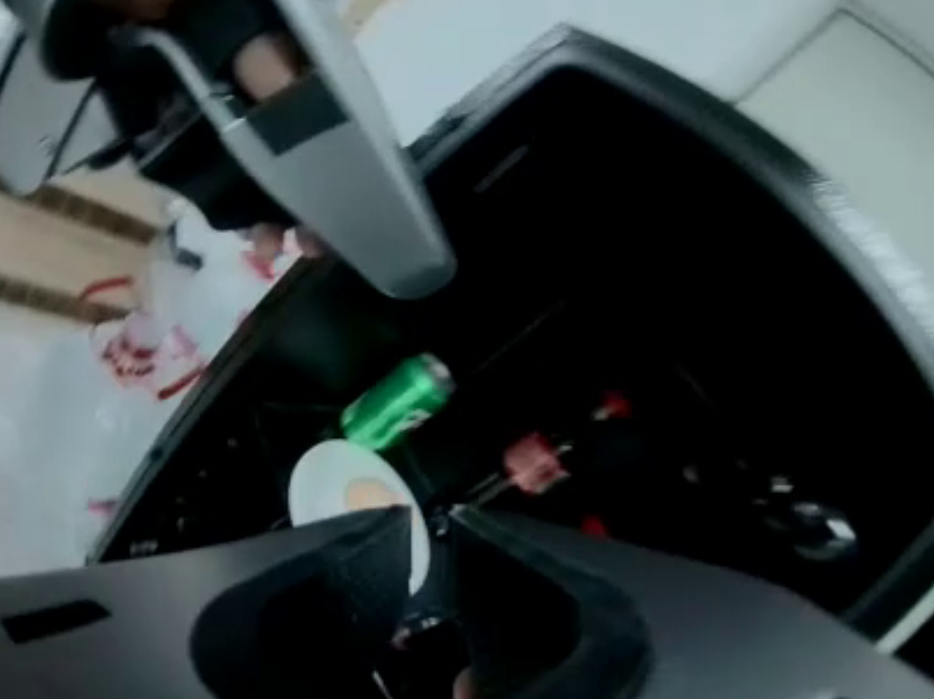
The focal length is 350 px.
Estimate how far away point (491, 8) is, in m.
0.92
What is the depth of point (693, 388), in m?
0.28
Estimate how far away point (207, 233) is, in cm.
133.9
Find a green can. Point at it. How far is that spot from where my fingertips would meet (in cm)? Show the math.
Where the fingertips would meet: pixel (409, 496), depth ≈ 10.7 cm
Green can: pixel (393, 400), depth ≈ 34.4 cm
Ahead = object depth - fingertip depth = 34.4 - 10.7 = 23.7 cm
Right of the fingertips ≈ -3.0 cm
Down from the fingertips ≈ 1.6 cm
Straight-line distance = sqrt(ahead^2 + right^2 + down^2) = sqrt(23.7^2 + (-3.0)^2 + 1.6^2) = 23.9 cm
